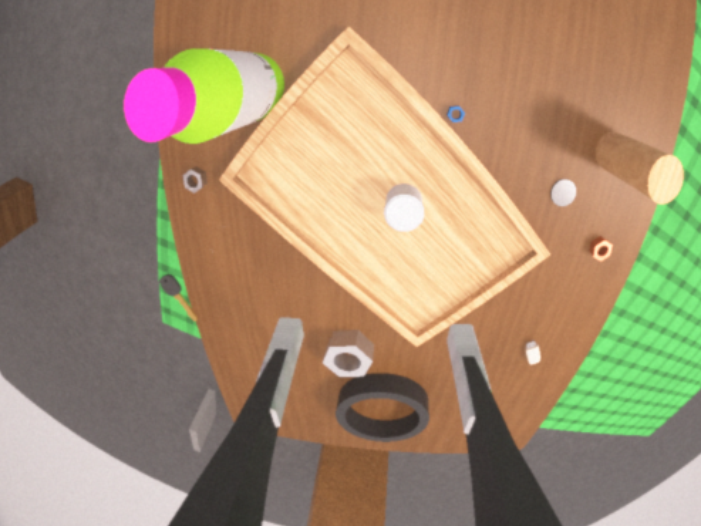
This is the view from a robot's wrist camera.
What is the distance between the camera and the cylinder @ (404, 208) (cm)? Estimated at 19.8 centimetres.
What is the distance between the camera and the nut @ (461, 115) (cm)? Estimated at 18.5 centimetres.
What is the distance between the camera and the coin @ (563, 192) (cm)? Estimated at 20.0 centimetres.
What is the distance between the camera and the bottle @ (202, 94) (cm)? Estimated at 12.2 centimetres.
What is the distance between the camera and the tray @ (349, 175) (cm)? Estimated at 21.8 centimetres.
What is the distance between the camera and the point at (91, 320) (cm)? Estimated at 163.7 centimetres.
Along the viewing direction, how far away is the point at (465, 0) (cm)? Close to 15.1 centimetres.
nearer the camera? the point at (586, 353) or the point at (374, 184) The point at (374, 184), it seems.
